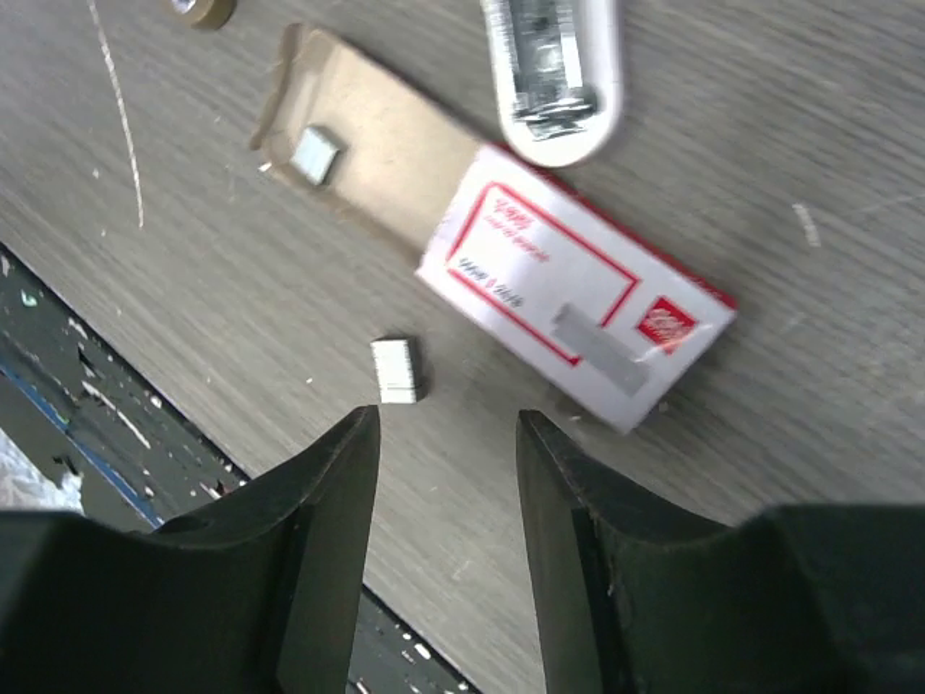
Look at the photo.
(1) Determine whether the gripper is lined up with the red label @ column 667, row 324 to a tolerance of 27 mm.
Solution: Nope
